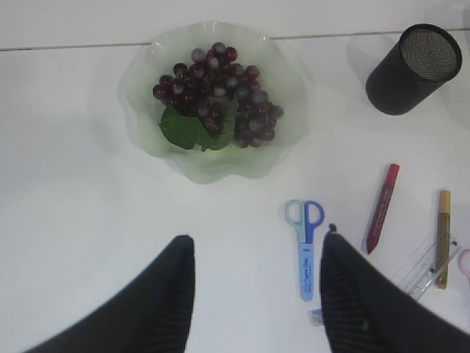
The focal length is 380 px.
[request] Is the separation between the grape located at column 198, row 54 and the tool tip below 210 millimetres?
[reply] nope
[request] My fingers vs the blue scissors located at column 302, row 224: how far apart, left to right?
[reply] right 61 millimetres
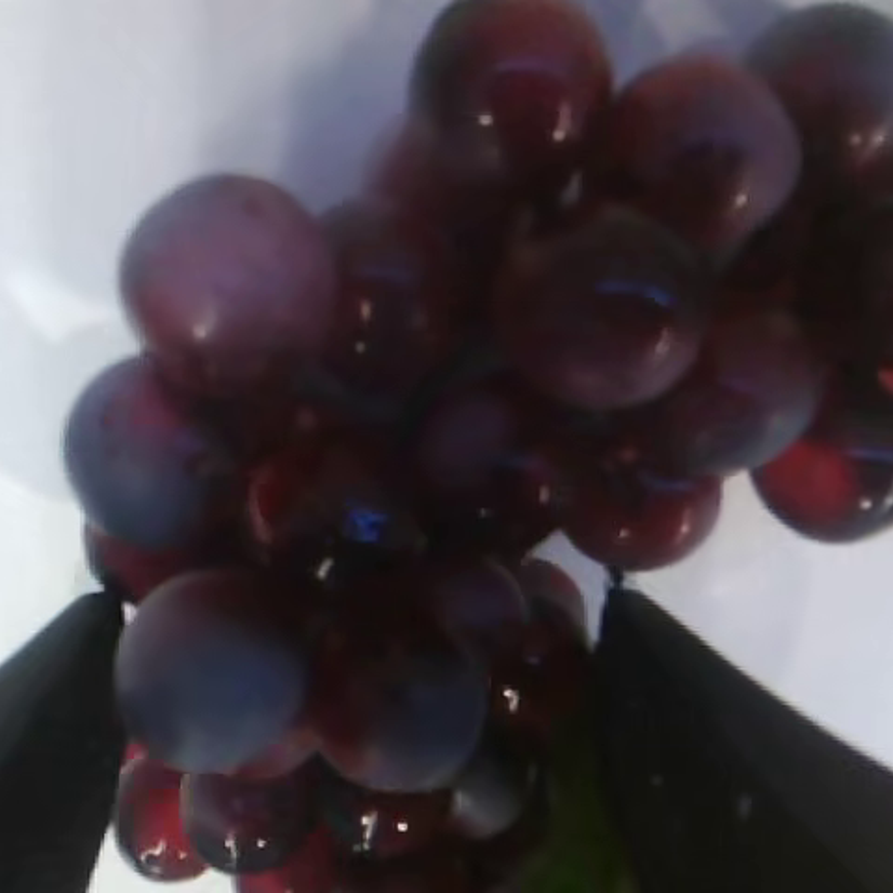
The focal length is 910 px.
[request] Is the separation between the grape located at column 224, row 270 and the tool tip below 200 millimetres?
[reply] yep
